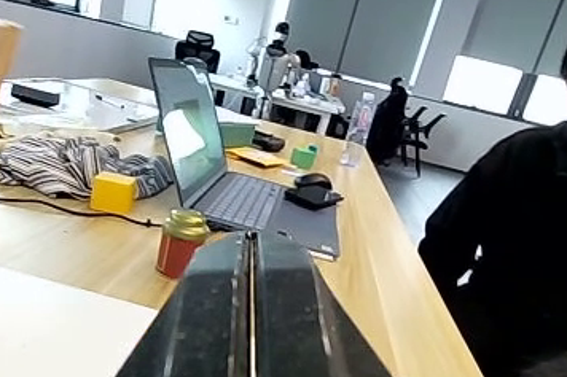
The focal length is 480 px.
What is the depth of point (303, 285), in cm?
7.3
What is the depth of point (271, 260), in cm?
8.1
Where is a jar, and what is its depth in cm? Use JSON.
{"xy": [187, 231], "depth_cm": 54.8}
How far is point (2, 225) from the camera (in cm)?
59.3
